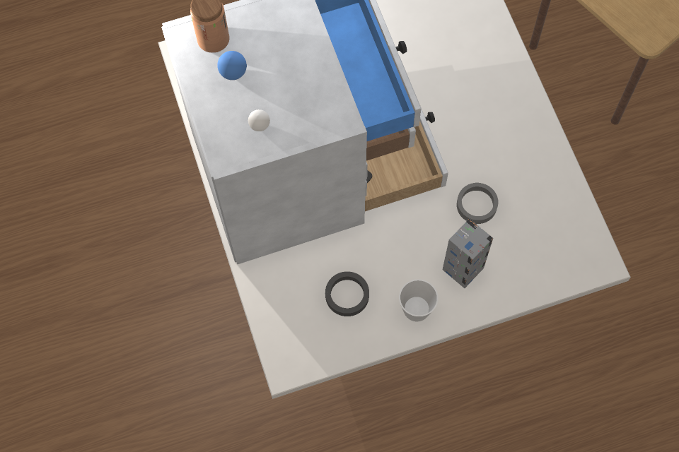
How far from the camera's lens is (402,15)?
9.615 feet

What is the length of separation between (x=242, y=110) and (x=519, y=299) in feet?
2.646

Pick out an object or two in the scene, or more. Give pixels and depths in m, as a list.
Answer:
- cup [418,299]: 2.646 m
- ball [259,120]: 2.238 m

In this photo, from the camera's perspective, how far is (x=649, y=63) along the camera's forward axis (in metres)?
3.891

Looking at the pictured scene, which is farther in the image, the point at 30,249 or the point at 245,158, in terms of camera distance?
the point at 30,249

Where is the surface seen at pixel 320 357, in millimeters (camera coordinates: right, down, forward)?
(-44, 295, 2603)

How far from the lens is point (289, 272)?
2.678 metres

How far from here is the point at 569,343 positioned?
353.3 centimetres

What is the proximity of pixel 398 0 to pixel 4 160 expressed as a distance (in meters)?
1.542

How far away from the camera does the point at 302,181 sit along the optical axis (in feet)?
7.824

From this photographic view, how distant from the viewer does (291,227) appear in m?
2.588

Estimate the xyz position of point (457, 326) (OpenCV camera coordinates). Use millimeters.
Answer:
(268, 229, 2626)

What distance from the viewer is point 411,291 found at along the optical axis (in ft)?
8.595

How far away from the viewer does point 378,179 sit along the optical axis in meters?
2.745

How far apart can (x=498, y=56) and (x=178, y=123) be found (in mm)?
1326

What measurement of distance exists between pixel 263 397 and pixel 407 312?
1052 millimetres

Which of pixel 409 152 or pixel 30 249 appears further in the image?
pixel 30 249

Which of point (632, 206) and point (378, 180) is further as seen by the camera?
point (632, 206)
